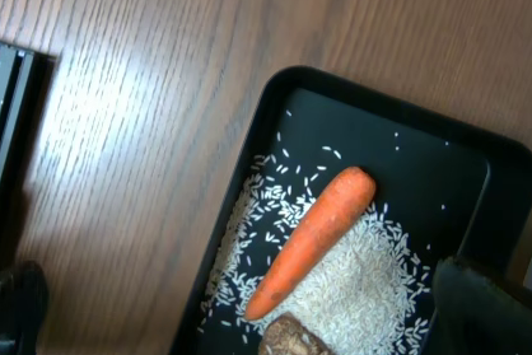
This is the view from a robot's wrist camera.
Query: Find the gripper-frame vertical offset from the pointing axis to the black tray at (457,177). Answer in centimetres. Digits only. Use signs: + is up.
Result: -8.7
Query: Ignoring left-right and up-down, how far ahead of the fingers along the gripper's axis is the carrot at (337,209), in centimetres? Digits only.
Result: 15.6
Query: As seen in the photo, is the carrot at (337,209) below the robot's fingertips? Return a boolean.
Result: False
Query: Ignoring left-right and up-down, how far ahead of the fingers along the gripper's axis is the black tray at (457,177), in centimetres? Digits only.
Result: 18.4
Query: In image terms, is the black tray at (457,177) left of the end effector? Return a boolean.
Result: False
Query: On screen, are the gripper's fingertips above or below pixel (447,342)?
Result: Above
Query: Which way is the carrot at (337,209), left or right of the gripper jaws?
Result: right
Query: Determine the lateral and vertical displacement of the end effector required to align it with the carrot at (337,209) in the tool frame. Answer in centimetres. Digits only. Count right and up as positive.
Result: 6.5, -9.5
